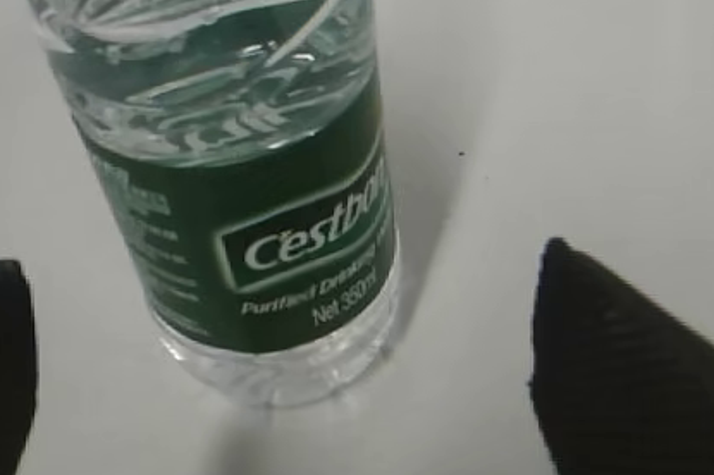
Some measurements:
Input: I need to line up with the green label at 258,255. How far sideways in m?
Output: left by 0.004
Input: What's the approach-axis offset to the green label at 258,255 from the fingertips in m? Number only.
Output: 0.031
